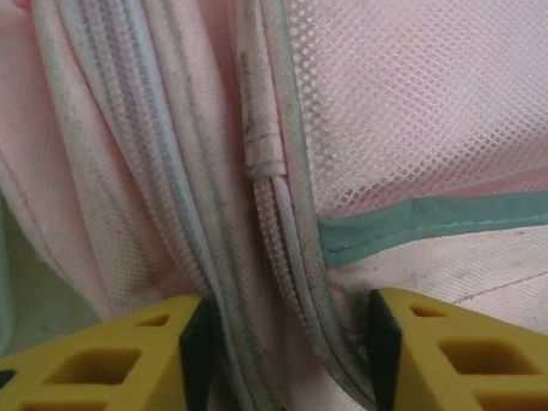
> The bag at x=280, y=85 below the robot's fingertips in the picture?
no
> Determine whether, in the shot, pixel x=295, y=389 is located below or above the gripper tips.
below
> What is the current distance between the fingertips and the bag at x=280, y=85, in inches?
2 inches
